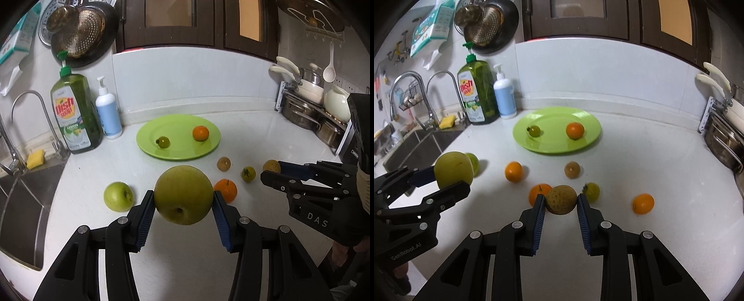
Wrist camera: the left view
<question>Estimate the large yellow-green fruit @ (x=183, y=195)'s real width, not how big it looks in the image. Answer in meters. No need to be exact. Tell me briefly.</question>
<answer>The large yellow-green fruit @ (x=183, y=195) measures 0.05 m across.</answer>
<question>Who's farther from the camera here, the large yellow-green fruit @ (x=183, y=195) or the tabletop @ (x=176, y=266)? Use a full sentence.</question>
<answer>Ranking the large yellow-green fruit @ (x=183, y=195) and the tabletop @ (x=176, y=266) by depth, the farther comes out as the tabletop.</answer>
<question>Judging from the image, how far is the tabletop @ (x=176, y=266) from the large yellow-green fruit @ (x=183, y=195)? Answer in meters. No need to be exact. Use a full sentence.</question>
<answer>The distance separating the tabletop @ (x=176, y=266) and the large yellow-green fruit @ (x=183, y=195) is roughly 0.13 m.</answer>
